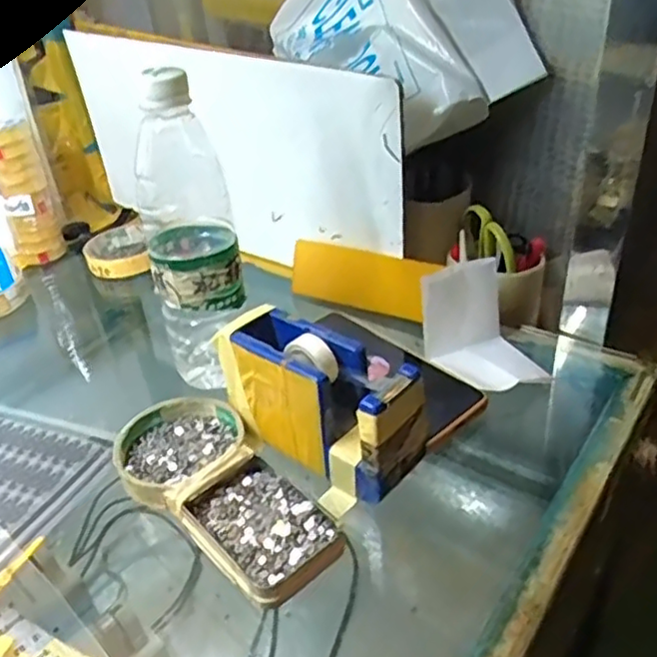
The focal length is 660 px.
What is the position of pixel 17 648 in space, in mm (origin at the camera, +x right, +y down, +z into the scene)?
(-154, 158, 325)

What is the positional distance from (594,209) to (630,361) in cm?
12.1

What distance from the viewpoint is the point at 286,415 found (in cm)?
41.4

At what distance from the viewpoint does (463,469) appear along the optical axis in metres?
0.632

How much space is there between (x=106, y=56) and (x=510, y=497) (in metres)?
0.601

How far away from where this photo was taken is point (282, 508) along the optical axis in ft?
1.276

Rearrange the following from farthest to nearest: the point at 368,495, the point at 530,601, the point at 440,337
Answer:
the point at 440,337 → the point at 368,495 → the point at 530,601

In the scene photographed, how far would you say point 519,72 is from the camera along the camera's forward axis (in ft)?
1.691

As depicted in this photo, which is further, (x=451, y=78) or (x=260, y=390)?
(x=451, y=78)

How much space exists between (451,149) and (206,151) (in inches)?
11.92

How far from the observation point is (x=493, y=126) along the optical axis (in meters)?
0.605

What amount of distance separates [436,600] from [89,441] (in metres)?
0.314

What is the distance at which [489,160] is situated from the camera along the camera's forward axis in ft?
2.073

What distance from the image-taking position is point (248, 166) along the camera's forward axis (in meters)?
0.634

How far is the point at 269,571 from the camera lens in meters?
0.356

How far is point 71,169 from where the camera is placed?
80.6cm

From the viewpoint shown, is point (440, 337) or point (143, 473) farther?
point (440, 337)

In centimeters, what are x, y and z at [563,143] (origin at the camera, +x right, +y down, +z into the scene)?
(19.7, -15.5, 55.2)

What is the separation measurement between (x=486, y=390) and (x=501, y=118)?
0.270m

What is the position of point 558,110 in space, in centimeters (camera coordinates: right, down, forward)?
(18.9, -17.9, 54.1)

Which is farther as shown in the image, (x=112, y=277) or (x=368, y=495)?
(x=112, y=277)

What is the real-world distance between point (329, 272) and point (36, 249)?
1.120ft

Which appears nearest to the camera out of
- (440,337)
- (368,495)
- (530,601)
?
(530,601)
